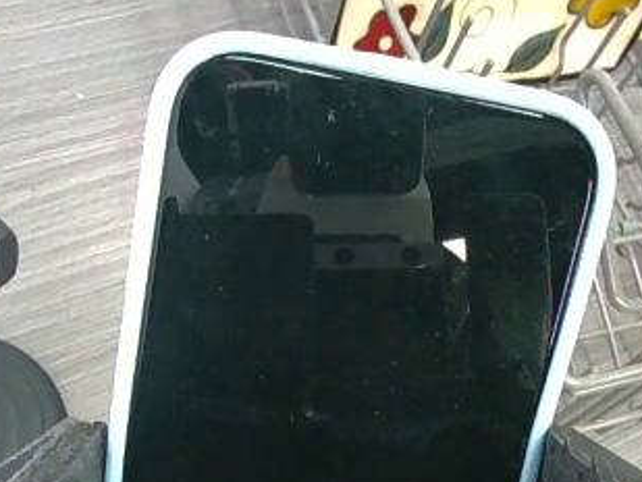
Question: Point (140,395) — depth in centimetres? Digits only.
Answer: 13.6

Question: What's the depth of point (543,117) in this frame in centimetres? Digits only.
Answer: 13.0

Question: How far does the camera sit from point (36,271) in centimetres? Digits only.
Answer: 43.7

